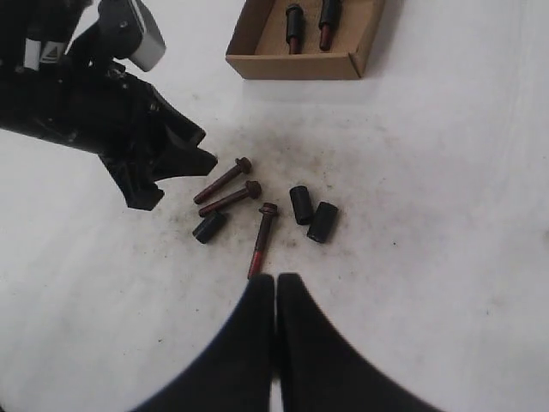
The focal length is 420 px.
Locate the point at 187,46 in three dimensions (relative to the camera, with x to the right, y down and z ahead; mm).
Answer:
(-121, -193, 583)

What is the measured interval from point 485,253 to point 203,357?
29.6cm

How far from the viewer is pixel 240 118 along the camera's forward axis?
1.593ft

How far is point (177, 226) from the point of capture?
0.460 meters

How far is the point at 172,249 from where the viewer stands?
1.477 feet

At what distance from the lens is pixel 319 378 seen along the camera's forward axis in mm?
68

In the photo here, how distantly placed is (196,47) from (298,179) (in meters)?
0.272

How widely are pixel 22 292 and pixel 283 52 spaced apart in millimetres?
432

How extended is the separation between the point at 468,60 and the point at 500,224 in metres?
0.160

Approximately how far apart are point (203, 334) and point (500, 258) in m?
0.260

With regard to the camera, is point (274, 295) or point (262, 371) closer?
point (262, 371)

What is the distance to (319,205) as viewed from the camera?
1.244ft

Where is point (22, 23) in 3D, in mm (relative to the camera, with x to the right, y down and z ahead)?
(-146, -94, 246)

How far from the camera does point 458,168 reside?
1.157 feet

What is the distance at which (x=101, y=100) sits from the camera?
30.1cm

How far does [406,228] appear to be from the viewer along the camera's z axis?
351mm

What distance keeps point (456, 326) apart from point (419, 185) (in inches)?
4.55

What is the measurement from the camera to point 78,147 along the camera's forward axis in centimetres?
31.3

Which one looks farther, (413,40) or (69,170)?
(69,170)

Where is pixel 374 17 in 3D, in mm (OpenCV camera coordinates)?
(101, -171, 430)

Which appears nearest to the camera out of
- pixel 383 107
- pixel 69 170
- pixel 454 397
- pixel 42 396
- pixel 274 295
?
pixel 274 295

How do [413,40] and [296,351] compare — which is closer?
[296,351]

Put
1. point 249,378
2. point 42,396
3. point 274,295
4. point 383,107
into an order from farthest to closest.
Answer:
point 42,396 → point 383,107 → point 274,295 → point 249,378
